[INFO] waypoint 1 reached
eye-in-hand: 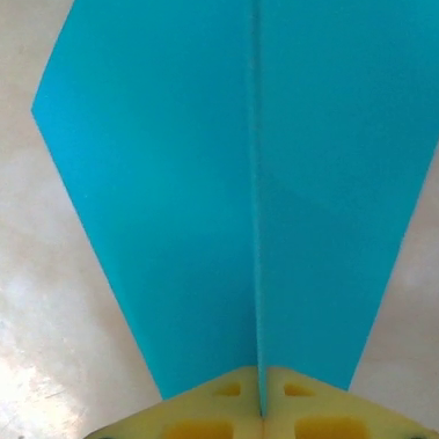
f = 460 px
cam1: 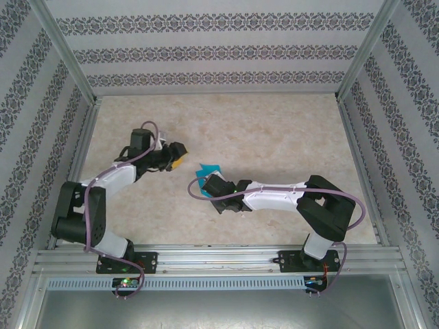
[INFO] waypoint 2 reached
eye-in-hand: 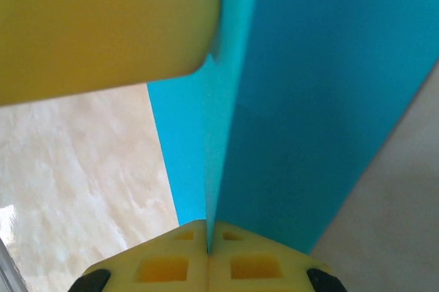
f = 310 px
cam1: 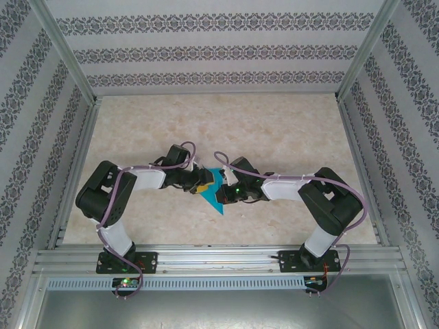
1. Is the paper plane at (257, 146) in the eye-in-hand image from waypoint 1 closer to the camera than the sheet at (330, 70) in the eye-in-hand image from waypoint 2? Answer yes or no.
No.
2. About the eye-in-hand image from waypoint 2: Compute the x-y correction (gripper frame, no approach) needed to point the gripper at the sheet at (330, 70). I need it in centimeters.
3.1 right, then 5.0 up
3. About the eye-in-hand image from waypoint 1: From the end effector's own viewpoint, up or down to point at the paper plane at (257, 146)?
up
